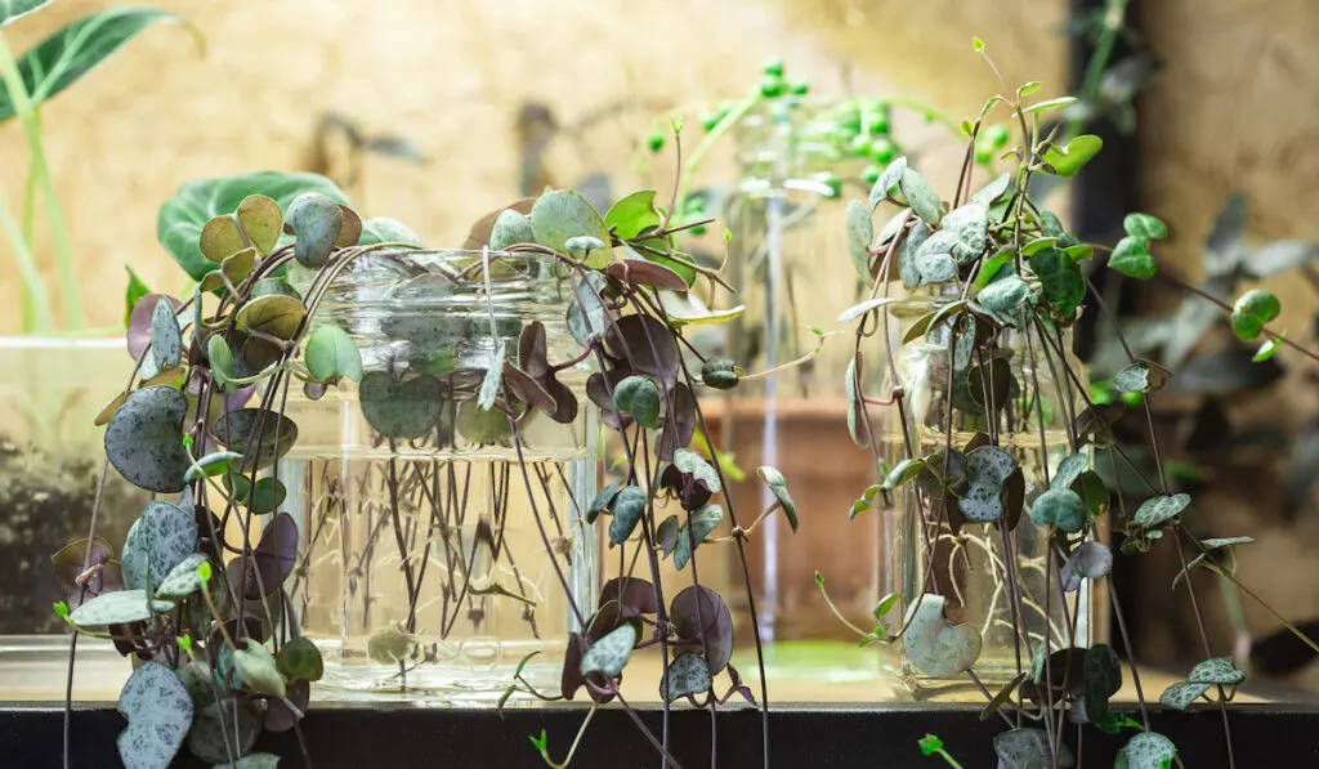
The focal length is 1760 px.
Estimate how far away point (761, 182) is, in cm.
55.5
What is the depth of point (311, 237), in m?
0.38
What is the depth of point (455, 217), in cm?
66.4
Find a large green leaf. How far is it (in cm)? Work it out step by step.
Location: (227, 202)
Endpoints: (156, 235), (318, 174)
Size in pixels = sqrt((318 - 156)^2 + (235 - 174)^2) = 173 px
True size: about 4.6 cm
Depth = focal length * true size / size in pixels = 1760 * 4.6 / 173 = 46.8 cm
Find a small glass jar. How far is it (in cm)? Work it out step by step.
Location: (442, 484)
Endpoints: (434, 694), (446, 251)
Size in pixels = sqrt((446 - 434)^2 + (694 - 251)^2) = 443 px
True size: about 10.4 cm
Depth = focal length * true size / size in pixels = 1760 * 10.4 / 443 = 41.3 cm
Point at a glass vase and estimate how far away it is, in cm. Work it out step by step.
Location: (803, 394)
Endpoints: (786, 98), (814, 679)
Size in pixels = sqrt((814 - 786)^2 + (679 - 98)^2) = 582 px
True size: about 18.2 cm
Depth = focal length * true size / size in pixels = 1760 * 18.2 / 582 = 55.0 cm
